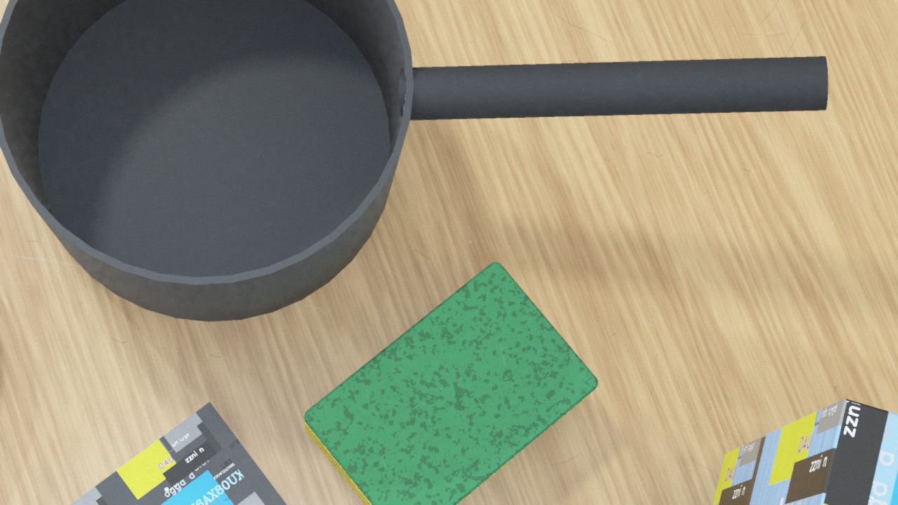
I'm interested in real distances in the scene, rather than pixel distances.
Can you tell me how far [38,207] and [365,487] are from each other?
17.7 cm

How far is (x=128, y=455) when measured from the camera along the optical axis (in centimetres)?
76.8

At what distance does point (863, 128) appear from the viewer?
0.828 m

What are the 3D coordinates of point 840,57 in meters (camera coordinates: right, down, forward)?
(0.186, -0.093, 0.835)

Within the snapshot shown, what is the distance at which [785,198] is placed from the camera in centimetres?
81.7

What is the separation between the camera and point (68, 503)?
0.762m

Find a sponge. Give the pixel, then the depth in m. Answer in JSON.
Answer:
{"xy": [450, 398], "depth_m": 0.747}

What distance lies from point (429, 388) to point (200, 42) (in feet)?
0.646

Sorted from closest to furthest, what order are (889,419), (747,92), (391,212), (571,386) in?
(889,419), (747,92), (571,386), (391,212)

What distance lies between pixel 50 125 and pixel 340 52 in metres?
0.136

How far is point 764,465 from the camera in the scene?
70.5 cm

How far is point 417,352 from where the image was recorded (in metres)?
0.750

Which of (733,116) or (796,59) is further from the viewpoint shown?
(733,116)

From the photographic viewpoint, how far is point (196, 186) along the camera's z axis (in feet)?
2.601

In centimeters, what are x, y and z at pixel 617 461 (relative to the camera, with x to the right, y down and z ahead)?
(7.5, 9.3, 78.4)

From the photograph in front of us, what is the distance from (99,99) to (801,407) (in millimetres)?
348

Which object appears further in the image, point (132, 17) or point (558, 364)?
point (132, 17)

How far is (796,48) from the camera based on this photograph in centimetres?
83.4
